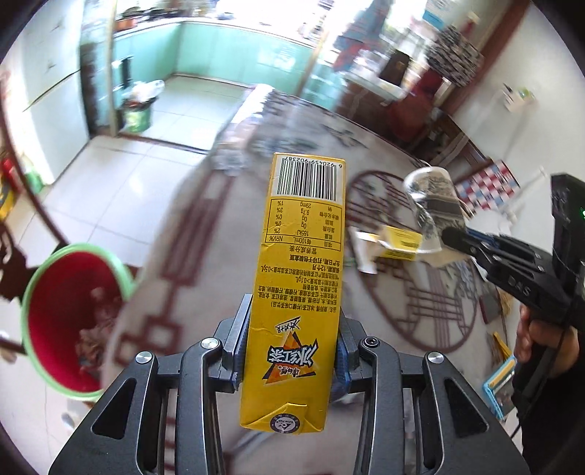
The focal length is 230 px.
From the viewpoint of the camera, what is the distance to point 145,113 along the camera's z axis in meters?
1.162

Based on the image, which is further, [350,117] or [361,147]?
[350,117]

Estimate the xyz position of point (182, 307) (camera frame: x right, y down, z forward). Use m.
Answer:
(-0.108, 0.069, 0.204)

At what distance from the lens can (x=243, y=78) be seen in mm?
1996

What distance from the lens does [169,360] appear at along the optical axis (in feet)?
0.224

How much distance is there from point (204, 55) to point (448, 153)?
8.172ft

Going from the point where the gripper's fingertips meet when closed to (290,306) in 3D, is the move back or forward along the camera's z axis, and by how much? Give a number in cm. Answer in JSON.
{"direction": "back", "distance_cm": 4.5}

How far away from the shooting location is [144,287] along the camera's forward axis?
201mm

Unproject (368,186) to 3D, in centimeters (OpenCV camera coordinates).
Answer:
(16.5, -11.0, 43.1)

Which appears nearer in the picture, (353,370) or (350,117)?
(353,370)

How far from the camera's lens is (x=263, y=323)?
0.271ft

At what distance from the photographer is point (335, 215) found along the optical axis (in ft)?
0.321

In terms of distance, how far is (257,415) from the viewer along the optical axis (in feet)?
0.234

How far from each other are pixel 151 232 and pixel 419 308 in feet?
3.604

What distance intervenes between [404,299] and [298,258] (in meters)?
0.295

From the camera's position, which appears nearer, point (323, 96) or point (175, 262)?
point (175, 262)

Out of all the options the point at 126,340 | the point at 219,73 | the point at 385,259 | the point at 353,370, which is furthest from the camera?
the point at 219,73

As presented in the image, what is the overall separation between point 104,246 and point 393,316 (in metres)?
1.177

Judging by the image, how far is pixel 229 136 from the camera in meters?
0.365

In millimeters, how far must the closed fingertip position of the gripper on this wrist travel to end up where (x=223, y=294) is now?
121

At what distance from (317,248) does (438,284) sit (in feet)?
1.316

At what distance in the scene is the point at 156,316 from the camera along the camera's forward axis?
18.9cm

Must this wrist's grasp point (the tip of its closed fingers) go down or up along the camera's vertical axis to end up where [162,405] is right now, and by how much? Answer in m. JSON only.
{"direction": "down", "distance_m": 0.024}

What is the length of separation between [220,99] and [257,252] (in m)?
2.127

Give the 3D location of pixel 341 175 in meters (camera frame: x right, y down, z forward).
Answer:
(0.026, -0.031, 0.104)

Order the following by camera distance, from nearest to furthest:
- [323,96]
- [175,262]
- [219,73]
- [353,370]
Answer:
1. [353,370]
2. [175,262]
3. [323,96]
4. [219,73]

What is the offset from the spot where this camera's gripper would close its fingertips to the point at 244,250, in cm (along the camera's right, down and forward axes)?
(-5.1, -2.2, 13.3)
